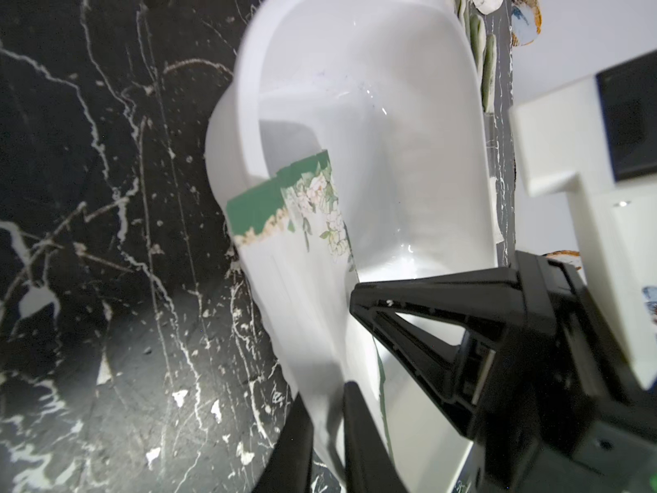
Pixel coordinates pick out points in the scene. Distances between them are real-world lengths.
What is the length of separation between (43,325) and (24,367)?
0.013m

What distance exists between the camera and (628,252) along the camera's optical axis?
7.7 centimetres

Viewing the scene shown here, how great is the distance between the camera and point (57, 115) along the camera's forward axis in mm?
91

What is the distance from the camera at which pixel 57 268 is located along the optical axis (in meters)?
0.094

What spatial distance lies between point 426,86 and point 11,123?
179mm

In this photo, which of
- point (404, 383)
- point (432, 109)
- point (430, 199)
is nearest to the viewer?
point (432, 109)

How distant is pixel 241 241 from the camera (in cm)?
6.2

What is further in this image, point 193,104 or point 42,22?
point 193,104

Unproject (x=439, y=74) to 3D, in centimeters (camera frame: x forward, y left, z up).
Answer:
(15.0, -6.2, 8.9)

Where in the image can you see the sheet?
[285, 204]

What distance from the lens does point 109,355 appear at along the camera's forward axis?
0.105 meters

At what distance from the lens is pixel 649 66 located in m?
0.064

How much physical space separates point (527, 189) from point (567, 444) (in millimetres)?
70

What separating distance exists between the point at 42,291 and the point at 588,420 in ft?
0.546

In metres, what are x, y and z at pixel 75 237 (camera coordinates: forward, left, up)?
(0.096, 0.088, 0.003)

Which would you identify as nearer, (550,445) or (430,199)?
(550,445)

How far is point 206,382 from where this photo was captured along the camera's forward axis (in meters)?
0.130

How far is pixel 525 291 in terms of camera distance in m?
0.109
